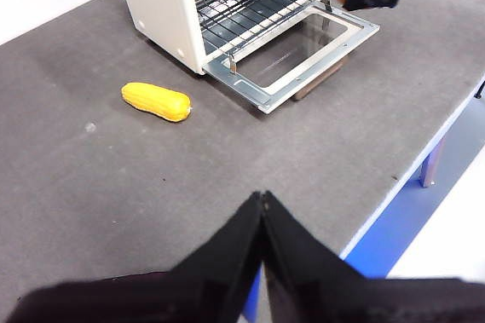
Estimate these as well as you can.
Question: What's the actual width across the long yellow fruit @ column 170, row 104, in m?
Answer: 0.043 m.

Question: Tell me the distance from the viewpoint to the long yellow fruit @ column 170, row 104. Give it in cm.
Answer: 60.4 cm.

